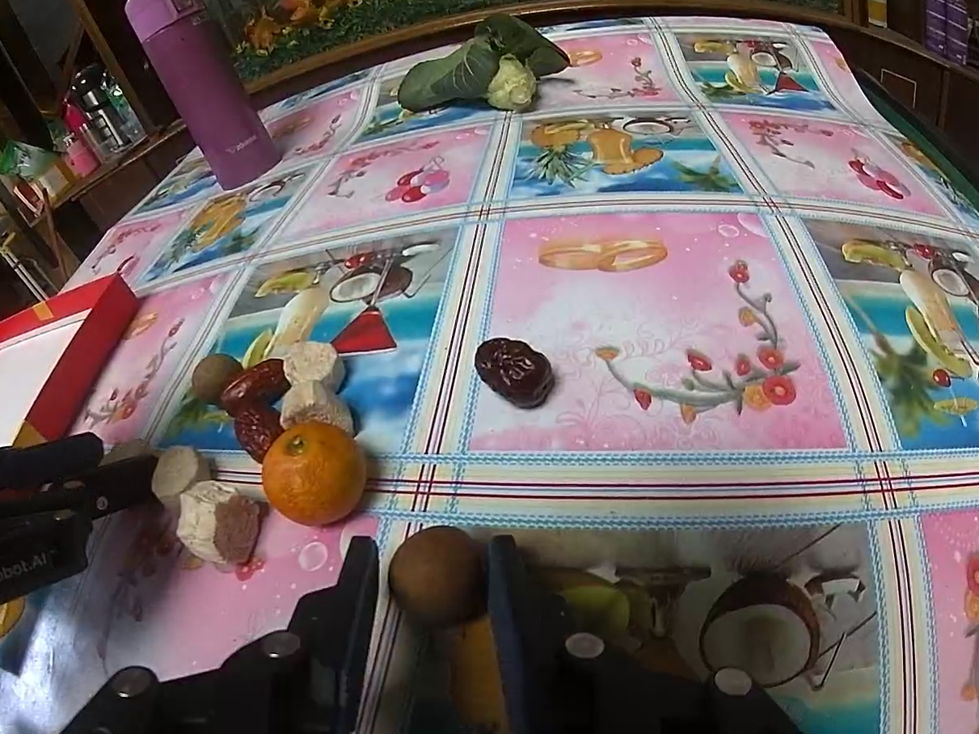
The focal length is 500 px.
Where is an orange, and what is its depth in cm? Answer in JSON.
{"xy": [314, 466], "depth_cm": 13.2}
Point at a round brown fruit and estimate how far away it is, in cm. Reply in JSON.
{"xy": [436, 568], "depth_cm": 11.1}
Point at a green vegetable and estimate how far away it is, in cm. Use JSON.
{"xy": [512, 86], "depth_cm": 28.5}
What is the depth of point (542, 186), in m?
0.228
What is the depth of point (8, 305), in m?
2.587
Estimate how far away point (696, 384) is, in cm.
13.8
